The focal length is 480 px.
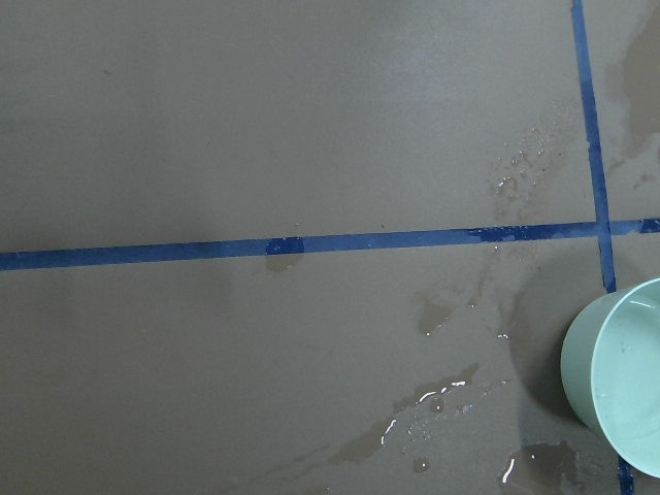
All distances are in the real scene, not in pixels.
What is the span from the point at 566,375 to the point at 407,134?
185 millimetres

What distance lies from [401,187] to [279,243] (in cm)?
8.6

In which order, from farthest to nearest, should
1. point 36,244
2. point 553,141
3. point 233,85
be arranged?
point 553,141 → point 233,85 → point 36,244

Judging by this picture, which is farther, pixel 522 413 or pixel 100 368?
pixel 522 413

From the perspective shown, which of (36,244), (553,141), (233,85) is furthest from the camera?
(553,141)

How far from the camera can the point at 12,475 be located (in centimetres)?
26.0

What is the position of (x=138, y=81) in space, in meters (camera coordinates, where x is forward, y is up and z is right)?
(0.286, 0.101, -0.115)

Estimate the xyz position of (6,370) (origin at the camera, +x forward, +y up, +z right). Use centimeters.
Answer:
(26.3, -6.6, -17.9)

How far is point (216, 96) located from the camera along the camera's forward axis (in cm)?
29.3

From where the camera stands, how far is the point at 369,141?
1.009 ft

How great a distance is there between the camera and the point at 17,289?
26.7 centimetres

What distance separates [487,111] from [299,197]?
14.1 centimetres

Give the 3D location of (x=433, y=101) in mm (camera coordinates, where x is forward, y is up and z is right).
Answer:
(317, 98, 68)

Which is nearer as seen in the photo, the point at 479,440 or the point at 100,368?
the point at 100,368

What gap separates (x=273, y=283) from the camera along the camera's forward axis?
0.956 ft

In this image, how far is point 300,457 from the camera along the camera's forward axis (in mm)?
286

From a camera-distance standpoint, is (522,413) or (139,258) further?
(522,413)

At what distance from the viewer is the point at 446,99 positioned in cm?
31.8

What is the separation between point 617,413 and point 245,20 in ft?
1.15

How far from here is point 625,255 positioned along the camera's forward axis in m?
0.33

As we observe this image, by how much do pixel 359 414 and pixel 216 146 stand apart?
0.607 ft

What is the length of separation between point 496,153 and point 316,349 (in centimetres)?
17.6

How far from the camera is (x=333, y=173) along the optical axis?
0.991 feet
